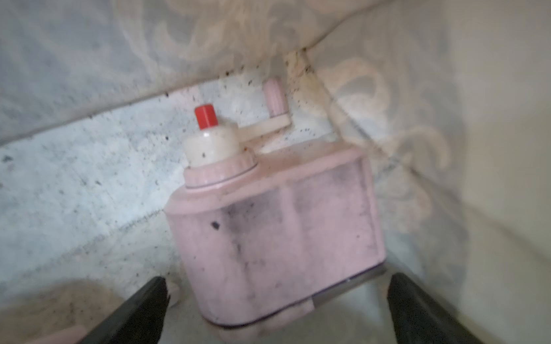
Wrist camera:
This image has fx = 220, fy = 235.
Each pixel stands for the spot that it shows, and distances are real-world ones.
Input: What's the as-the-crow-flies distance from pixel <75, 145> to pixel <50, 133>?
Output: 1.1 cm
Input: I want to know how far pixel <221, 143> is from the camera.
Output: 10.7 cm
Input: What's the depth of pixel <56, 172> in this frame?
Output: 11.1 cm
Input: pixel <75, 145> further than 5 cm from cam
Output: Yep
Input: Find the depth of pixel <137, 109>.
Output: 11.7 cm
